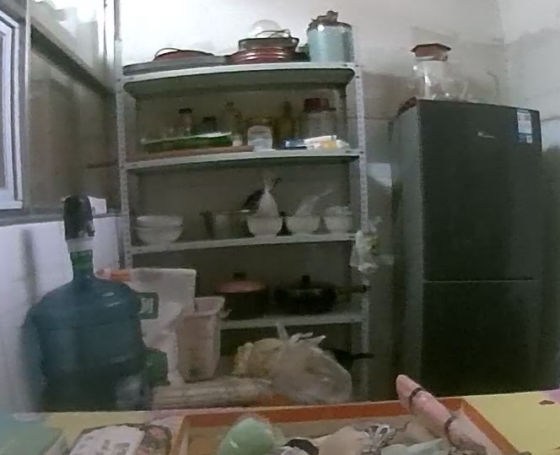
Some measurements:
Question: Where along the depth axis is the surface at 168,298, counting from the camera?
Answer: Approx. 1.50 m.

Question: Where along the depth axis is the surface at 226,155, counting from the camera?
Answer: Approx. 2.12 m.

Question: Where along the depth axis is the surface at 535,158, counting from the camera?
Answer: Approx. 1.96 m.

